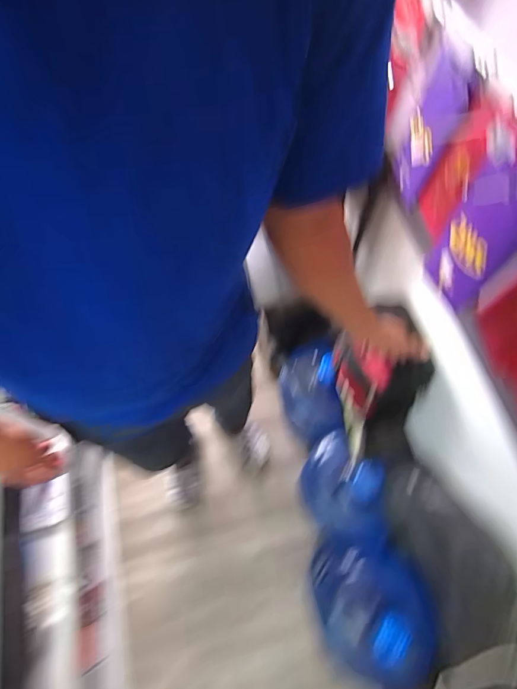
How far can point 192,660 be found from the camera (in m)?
1.022

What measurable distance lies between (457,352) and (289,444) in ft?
2.548

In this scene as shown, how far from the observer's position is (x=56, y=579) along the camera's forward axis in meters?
0.838

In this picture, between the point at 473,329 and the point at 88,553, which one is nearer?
the point at 473,329

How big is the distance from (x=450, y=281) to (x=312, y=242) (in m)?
0.176

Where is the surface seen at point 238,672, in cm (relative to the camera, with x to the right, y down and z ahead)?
(-5.9, 93.7, 101.1)

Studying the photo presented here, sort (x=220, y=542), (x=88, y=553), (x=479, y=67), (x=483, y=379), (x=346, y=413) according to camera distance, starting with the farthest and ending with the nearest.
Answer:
(x=220, y=542) > (x=88, y=553) > (x=346, y=413) > (x=483, y=379) > (x=479, y=67)

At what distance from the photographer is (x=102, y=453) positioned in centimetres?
122.9

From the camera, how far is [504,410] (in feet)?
1.600

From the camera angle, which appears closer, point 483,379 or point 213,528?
point 483,379

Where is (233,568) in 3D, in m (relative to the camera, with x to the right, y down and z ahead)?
(-0.081, 0.722, 1.139)

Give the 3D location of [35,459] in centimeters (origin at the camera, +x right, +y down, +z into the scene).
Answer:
(-33.7, 17.3, 53.3)

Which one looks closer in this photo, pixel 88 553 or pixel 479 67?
pixel 479 67

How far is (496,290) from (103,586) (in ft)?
4.092

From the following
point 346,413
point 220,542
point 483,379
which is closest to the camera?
point 483,379

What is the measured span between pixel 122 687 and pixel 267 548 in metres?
0.512

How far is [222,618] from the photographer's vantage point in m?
1.077

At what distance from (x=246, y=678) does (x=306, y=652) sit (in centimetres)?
18.3

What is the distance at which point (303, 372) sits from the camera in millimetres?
958

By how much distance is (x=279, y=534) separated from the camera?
1155 mm

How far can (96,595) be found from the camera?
1011 millimetres

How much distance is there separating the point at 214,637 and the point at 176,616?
128mm

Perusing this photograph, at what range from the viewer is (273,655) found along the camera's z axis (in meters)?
1.016
